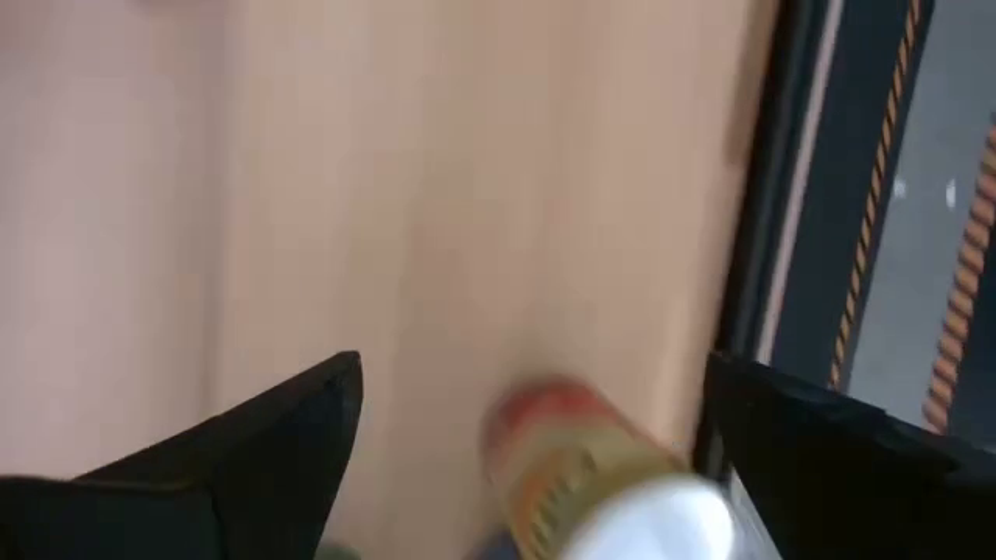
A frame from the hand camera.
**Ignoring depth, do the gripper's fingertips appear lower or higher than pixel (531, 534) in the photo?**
higher

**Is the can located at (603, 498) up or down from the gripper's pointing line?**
down

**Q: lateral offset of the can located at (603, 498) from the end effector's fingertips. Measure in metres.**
right by 0.021

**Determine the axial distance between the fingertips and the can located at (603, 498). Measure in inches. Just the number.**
0.8

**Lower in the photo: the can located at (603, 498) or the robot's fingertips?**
the can located at (603, 498)

